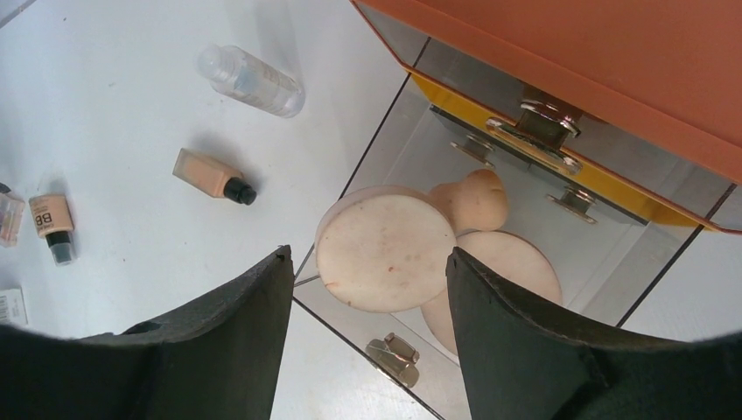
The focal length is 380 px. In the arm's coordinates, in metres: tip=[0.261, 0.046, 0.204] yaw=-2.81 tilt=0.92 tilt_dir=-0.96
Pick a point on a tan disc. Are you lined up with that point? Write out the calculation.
Tan disc: pixel (385, 240)
Going straight down, the gripper lands at: (415, 237)
Gap right in the picture ~ -0.017 m
Gap up in the picture ~ -0.001 m
Picture right, in the arm's axes = (cos(yaw), sin(yaw)) = (cos(-2.81), sin(-2.81)) = (-0.946, -0.326)
Picture up, in the arm's axes = (-sin(yaw), cos(yaw)) = (0.326, -0.946)
Move = gap right * picture right + gap up * picture up = -0.017 * (-0.946, -0.326) + (-0.001) * (0.326, -0.946) = (0.016, 0.006) m
Goal = tip + move = (0.261, 0.046) + (0.016, 0.006) = (0.277, 0.052) m
Distance to move = sqrt(0.016**2 + 0.006**2) = 0.017 m
Lined up (within 0.02 m)? 0.017 < 0.02, so yes
